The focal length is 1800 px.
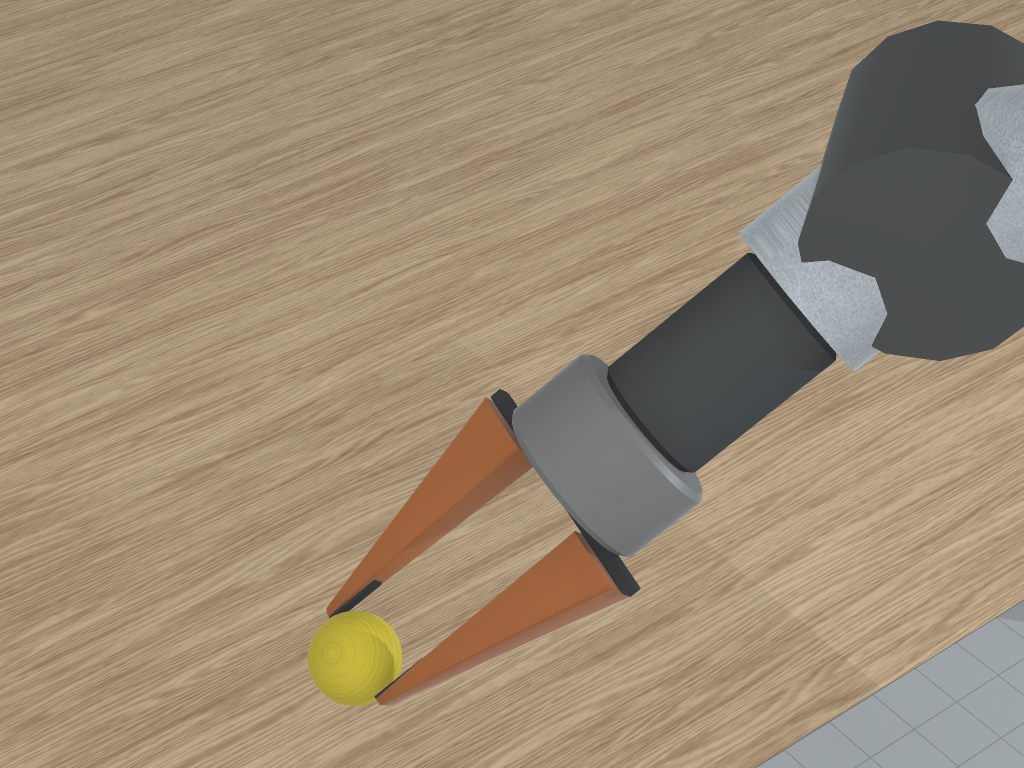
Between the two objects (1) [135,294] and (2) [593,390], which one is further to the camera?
(1) [135,294]

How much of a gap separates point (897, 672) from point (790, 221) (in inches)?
65.47

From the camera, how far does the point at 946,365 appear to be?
9.001 feet

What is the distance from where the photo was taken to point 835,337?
686 mm

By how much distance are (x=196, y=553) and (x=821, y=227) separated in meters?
1.926

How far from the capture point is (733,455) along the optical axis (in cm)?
260.1

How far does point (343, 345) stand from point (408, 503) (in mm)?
2118

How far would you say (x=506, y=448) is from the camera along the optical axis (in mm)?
740

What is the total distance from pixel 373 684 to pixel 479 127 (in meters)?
2.711

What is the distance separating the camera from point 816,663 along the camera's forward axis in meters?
2.274

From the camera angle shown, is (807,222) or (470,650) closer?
(807,222)

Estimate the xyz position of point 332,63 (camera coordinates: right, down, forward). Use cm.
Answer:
(-36.0, -64.3, 362.1)

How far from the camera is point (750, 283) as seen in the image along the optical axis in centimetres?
69.8

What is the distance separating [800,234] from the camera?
676mm

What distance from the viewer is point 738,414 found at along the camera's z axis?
70.5cm

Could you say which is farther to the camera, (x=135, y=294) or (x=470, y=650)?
(x=135, y=294)

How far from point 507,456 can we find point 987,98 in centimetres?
23.5

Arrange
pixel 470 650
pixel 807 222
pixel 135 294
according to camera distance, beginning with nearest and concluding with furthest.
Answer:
1. pixel 807 222
2. pixel 470 650
3. pixel 135 294

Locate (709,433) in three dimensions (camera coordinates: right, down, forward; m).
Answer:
(0.077, 0.019, 0.706)

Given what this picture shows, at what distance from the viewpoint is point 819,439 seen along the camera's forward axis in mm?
2620

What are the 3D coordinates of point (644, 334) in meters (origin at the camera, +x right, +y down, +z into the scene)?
(0.209, -0.078, 2.844)

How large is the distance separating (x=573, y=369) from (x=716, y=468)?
188.5 cm

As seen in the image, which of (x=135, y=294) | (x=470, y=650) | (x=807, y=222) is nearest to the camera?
(x=807, y=222)
